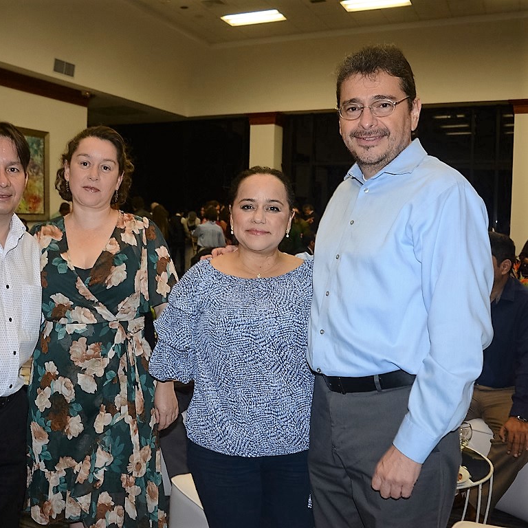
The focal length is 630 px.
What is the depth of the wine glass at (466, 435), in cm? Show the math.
Edges: (465, 421), (465, 447)
Actual span ≈ 12.7 cm
Apparent span = 447 - 421 = 26 px
Depth = focal length * actual span / apparent span = 630 * 12.7 / 26 = 307.7 cm
